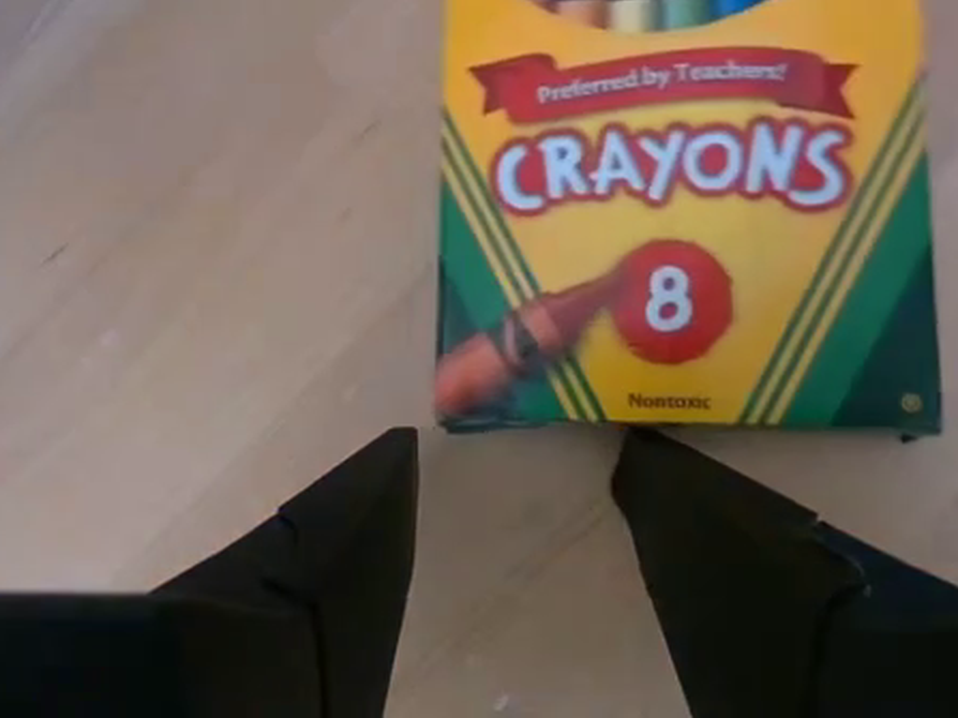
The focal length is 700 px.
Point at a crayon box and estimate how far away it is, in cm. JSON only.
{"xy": [689, 245], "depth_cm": 9.8}
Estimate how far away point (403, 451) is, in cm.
9.4
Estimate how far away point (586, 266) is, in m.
0.100
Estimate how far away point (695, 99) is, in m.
0.100
